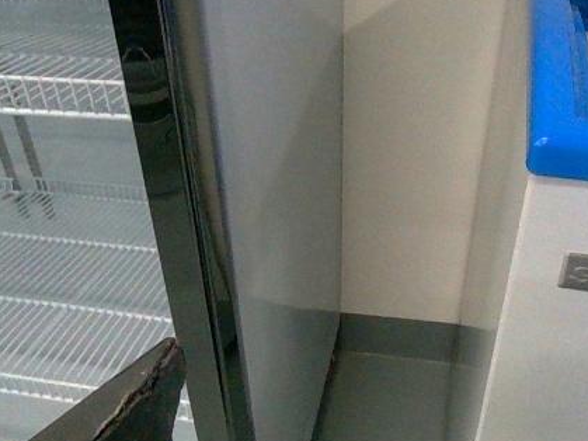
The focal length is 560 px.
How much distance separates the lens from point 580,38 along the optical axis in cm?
40.1

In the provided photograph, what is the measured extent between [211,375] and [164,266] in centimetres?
10.9

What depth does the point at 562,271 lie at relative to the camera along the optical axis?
30.7 cm

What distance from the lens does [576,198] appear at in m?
0.284

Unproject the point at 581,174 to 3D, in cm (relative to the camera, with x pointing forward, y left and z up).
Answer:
(27.7, -14.9, 2.4)

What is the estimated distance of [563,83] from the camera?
0.307m

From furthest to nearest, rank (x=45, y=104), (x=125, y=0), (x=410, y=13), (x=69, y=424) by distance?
(x=410, y=13) → (x=45, y=104) → (x=125, y=0) → (x=69, y=424)

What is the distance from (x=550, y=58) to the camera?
0.331 meters

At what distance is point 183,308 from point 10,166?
23.76 inches

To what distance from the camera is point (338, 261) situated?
2.909 feet

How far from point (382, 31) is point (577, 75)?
0.397m

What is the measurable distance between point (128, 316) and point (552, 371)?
0.511 meters

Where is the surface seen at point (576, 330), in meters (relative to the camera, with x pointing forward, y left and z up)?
(0.323, -0.173, -0.067)

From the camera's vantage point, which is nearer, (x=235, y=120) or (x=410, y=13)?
(x=235, y=120)

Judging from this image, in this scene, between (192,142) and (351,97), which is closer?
(192,142)

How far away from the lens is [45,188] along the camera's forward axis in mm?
905

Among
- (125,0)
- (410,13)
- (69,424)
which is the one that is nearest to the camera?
(69,424)

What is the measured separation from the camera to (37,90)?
0.474 meters

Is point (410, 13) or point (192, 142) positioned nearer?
point (192, 142)

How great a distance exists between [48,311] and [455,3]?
62.9 centimetres

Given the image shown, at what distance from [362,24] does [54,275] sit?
0.522m

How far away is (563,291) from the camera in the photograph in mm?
312

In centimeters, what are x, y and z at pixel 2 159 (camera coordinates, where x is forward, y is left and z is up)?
(89.4, 43.5, 9.0)
